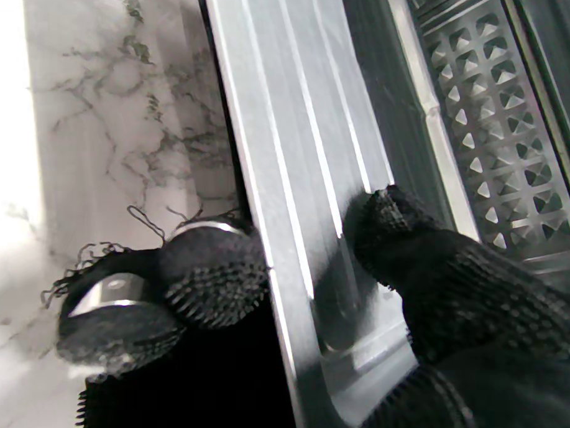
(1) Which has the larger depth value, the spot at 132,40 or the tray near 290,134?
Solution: the spot at 132,40
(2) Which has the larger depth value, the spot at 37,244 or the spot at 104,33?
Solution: the spot at 104,33
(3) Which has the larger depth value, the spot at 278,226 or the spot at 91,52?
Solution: the spot at 91,52
